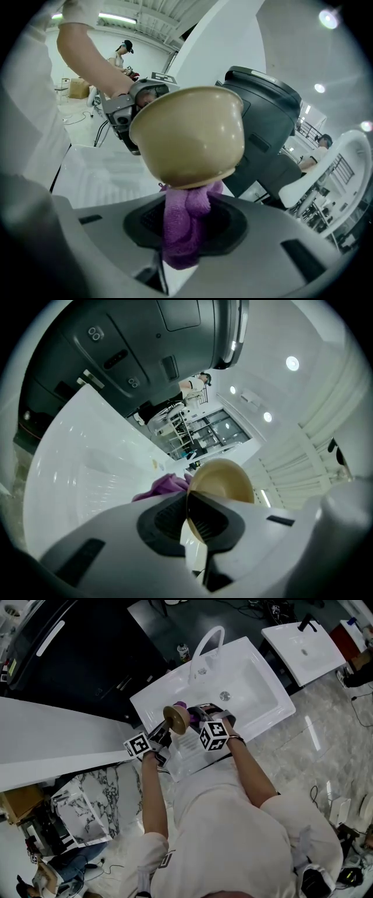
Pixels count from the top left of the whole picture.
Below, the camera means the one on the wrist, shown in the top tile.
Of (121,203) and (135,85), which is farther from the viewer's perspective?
(135,85)

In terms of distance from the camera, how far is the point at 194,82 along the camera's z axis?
39.4cm

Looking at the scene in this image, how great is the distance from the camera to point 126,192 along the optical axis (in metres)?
0.162

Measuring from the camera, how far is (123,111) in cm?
10.9

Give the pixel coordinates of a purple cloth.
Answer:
(185, 223)

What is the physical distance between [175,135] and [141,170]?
199mm

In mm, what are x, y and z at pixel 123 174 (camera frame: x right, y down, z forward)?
(-159, 68, 188)

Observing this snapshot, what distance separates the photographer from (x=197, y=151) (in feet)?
0.240

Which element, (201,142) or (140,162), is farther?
(140,162)

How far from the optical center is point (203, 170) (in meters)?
0.076

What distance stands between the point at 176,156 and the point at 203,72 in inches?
19.63

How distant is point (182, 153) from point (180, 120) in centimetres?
2.8

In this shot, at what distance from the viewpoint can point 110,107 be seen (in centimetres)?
10.1

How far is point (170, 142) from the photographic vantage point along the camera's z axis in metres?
0.073

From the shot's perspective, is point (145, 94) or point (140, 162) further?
point (140, 162)

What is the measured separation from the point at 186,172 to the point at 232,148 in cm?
4.9

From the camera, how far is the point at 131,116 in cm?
11.8

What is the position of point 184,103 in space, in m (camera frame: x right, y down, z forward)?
(-0.002, -0.034, 0.065)
